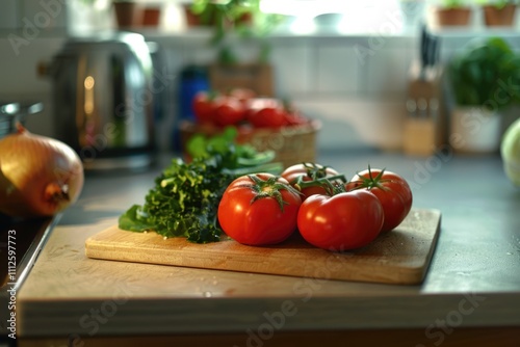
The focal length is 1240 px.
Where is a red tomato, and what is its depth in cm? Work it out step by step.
Pixel: (340, 220)
Opposite edges: (297, 224), (383, 216)
Span in the image = sqrt((383 - 297)^2 + (224 - 216)^2) = 86 px
Real span ≈ 9.8 cm
Depth = focal length * real span / span in the image = 1240 * 9.8 / 86 = 141.3 cm
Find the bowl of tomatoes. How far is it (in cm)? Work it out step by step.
Pixel: (255, 124)
Opposite edges: (192, 107), (316, 139)
Span in the image = sqrt((316 - 192)^2 + (139 - 107)^2) = 128 px
Real span ≈ 20.8 cm
Depth = focal length * real span / span in the image = 1240 * 20.8 / 128 = 201.5 cm
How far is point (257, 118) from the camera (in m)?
2.01
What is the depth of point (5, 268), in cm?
145.0
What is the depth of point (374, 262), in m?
1.41
